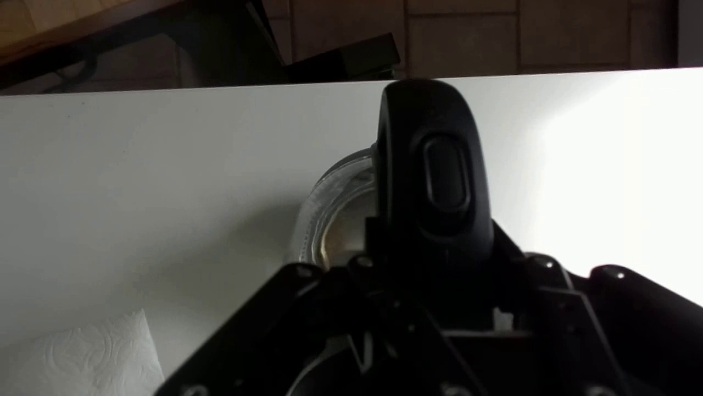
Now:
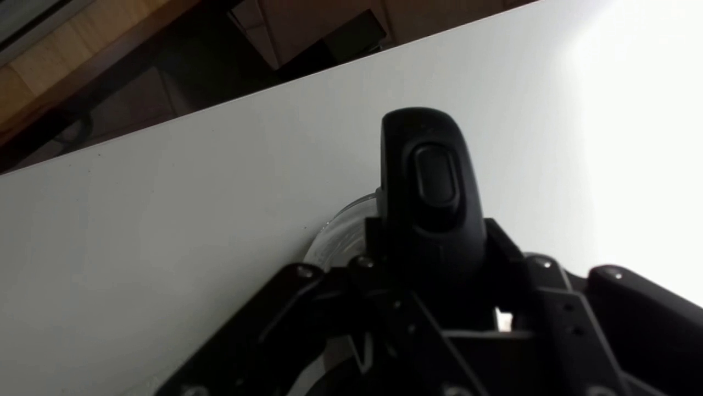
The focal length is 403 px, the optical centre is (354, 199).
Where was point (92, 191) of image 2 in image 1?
[67, 135]
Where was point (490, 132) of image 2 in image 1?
hidden
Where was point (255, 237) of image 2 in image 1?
[211, 220]
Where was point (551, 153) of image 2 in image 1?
[503, 214]
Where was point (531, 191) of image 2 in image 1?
hidden
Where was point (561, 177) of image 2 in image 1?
hidden
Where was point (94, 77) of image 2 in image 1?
[100, 29]
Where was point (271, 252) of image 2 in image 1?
[222, 237]
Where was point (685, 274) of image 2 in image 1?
hidden
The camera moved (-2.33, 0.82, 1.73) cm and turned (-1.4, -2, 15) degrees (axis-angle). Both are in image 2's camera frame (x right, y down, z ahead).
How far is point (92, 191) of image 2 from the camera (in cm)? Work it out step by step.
Match in image 1: (67, 135)
Lens distortion: small
With the camera's turn undone = (67, 135) rotated by (1.4, 2, -15) degrees = (79, 200)
Shift in x = 79 - 92 = -13 px
Pixels from centre = 79 - 354 = -275 px
Depth = (focal length * move right - pixels from centre * move ahead) / shift = (403 * (-2.33) - (-275) * 1.73) / (-13) = (-938.99 - (-475.75)) / (-13) = -463.24 / (-13) = 35.6 cm
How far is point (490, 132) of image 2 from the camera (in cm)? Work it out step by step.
Match in image 1: hidden, so can't triangulate
Depth ~ 36.2 cm
